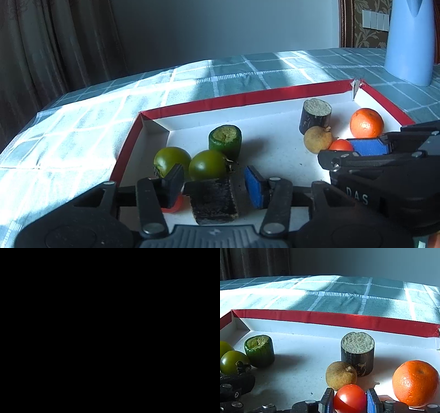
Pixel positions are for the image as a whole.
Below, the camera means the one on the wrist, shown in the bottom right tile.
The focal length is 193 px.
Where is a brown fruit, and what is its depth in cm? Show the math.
Location: (341, 375)
Endpoints: (325, 379), (355, 369)
Size in the image = sqrt((355 - 325)**2 + (379 - 369)**2) = 32 px
Actual size ~ 2.9 cm
Depth = focal length * actual size / size in the image = 193 * 2.9 / 32 = 17.5 cm
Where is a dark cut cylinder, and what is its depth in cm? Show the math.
Location: (357, 353)
Endpoints: (341, 353), (374, 355)
Size in the image = sqrt((374 - 341)**2 + (355 - 353)**2) = 33 px
Actual size ~ 3.1 cm
Depth = focal length * actual size / size in the image = 193 * 3.1 / 33 = 18.1 cm
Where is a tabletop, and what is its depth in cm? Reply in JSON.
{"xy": [352, 294], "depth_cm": 38.6}
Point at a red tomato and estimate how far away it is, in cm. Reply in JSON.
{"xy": [350, 399], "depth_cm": 12.9}
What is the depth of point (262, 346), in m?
0.186
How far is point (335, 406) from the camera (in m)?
0.134
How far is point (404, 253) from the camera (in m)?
0.873
